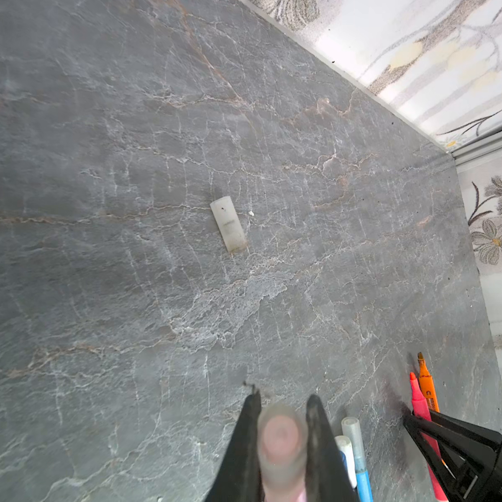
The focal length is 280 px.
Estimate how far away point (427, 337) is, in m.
0.381
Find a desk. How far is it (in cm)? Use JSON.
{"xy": [48, 261], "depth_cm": 13.3}
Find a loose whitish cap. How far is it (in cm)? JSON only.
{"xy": [229, 224], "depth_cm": 19.3}
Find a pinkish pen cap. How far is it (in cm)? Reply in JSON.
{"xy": [282, 439], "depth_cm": 7.1}
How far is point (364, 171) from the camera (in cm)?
35.3
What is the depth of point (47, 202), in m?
0.137
